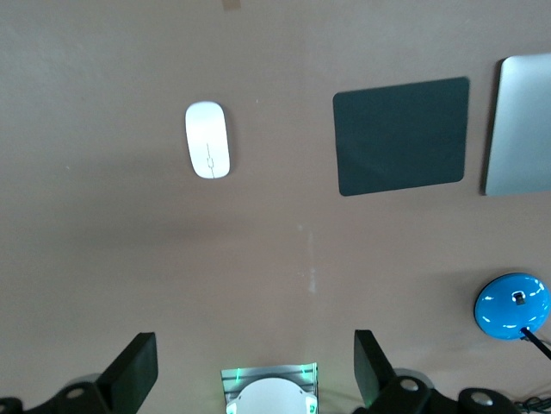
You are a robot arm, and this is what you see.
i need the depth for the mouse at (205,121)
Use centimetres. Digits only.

48.8

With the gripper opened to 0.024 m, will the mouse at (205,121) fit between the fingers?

no

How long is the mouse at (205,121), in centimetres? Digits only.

11.5

